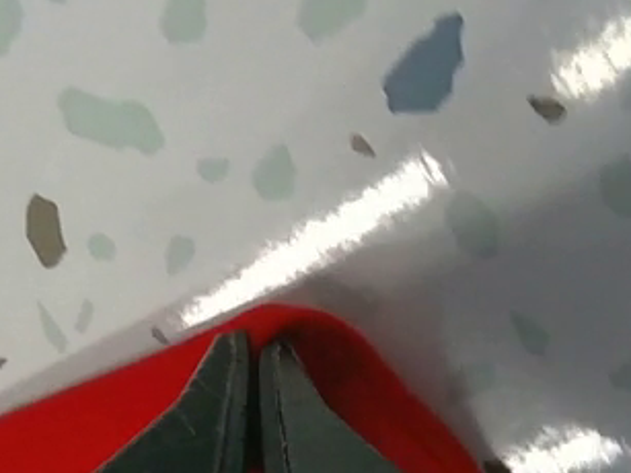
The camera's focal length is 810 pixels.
Q: Tell me the distance from the viewpoint to the point at (x=412, y=89). Answer in cm. Digits only.
A: 14.4
Q: Tell me the distance from the viewpoint to the point at (x=539, y=83). Answer in cm. Digits only.
A: 13.3
Q: Tell me the distance from the viewpoint to the point at (x=508, y=369). Answer in cm. Digits only.
A: 14.8
Q: Tell me the distance from the viewpoint to the point at (x=586, y=89). Answer in cm. Digits only.
A: 13.0
Q: Tell me the distance from the viewpoint to the point at (x=89, y=373). Answer in cm. Digits only.
A: 20.6
